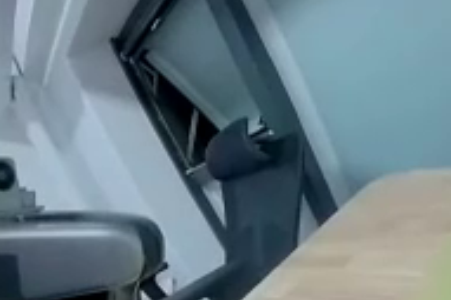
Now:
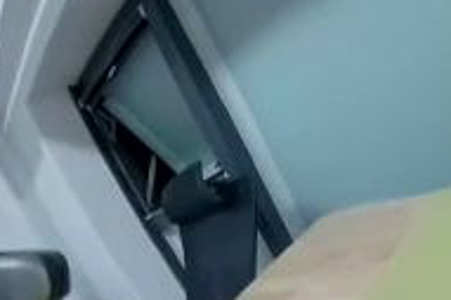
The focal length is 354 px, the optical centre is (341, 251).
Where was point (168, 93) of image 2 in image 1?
[214, 47]
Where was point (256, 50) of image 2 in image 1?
[307, 6]
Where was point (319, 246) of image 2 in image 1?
[375, 213]
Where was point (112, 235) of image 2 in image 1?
[152, 189]
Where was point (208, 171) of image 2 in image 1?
[253, 127]
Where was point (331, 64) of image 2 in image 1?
[387, 22]
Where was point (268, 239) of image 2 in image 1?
[310, 200]
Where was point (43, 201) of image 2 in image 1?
[84, 155]
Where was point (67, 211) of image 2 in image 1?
[107, 165]
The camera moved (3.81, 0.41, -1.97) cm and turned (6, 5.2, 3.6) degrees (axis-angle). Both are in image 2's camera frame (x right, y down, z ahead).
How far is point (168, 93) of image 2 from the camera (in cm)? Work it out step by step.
Same point in image 1: (214, 47)
Lens distortion: too large to triangulate
Depth ≈ 144.1 cm
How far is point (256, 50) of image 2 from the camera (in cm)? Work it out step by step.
Same point in image 1: (307, 6)
Lens distortion: too large to triangulate
Depth ≈ 110.3 cm
